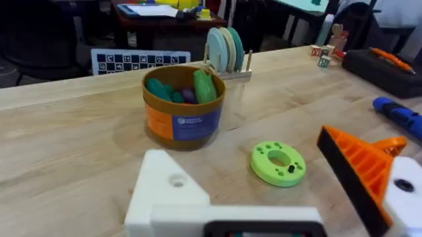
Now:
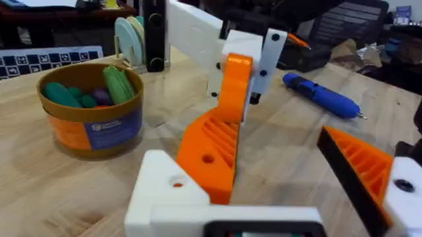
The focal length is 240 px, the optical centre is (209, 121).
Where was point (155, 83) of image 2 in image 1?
[234, 90]
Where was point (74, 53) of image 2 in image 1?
[167, 56]
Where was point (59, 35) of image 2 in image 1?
[158, 40]
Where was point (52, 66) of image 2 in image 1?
[148, 65]
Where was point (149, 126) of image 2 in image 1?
[223, 129]
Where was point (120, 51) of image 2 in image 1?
[208, 58]
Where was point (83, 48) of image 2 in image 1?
[175, 53]
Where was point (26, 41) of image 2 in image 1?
[132, 43]
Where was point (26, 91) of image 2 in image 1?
[130, 84]
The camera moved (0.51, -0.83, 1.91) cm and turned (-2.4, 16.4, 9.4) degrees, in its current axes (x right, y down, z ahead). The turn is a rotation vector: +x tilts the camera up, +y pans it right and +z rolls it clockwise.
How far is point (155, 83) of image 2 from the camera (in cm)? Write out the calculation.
In image 1: (234, 90)
Lens distortion: small
Without the rotation = (234, 90) rotated by (2.4, -16.4, -9.4) degrees = (159, 81)
Disparity in x = 159 - 155 = 4 px, too small to triangulate
Depth ~ 57.4 cm
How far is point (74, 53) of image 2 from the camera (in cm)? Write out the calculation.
In image 1: (167, 56)
Lens distortion: small
Without the rotation = (167, 56) rotated by (2.4, -16.4, -9.4) degrees = (77, 52)
Disparity in x = 77 - 74 = 3 px, too small to triangulate
Depth ~ 141.0 cm
